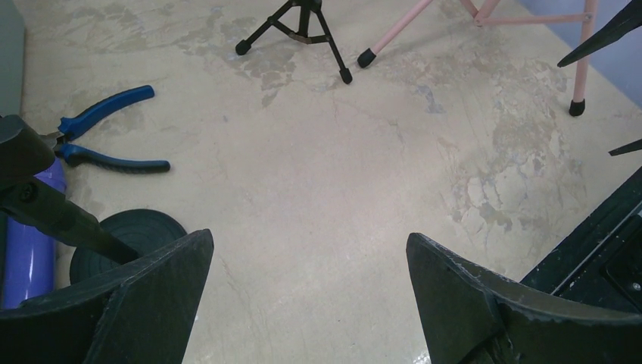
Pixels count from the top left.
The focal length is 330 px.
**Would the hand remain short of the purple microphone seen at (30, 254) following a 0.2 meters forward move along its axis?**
No

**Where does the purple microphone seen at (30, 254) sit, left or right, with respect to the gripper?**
Left

